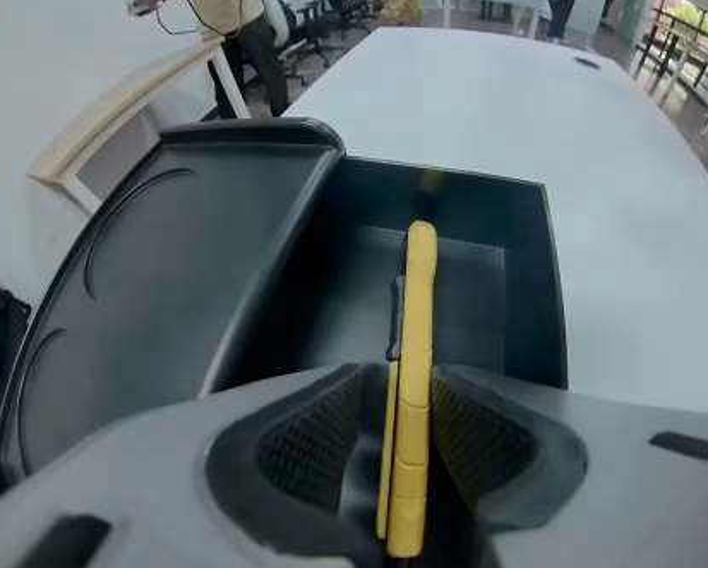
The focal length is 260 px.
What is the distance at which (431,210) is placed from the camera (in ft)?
0.424

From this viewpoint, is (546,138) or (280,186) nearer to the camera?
(280,186)

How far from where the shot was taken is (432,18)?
8.875ft

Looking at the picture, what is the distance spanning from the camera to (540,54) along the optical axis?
0.971 feet

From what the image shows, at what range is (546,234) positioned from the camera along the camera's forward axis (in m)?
0.084

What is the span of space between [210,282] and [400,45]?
53.8cm

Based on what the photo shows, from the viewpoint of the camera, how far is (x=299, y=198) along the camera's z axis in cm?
9.4

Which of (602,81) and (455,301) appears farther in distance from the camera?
(602,81)

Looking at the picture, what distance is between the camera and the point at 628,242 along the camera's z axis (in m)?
0.135

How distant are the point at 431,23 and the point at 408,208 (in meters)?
4.643

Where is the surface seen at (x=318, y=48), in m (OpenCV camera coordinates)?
(-0.479, -2.443, 2.084)

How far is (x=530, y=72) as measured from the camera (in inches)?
10.35

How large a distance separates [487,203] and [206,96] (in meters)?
2.674

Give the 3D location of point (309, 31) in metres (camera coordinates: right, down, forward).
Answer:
(-0.567, -2.524, 1.915)

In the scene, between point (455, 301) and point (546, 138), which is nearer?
point (455, 301)

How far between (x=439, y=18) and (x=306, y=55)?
250.3 centimetres

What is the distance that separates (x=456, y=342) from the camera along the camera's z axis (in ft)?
0.421
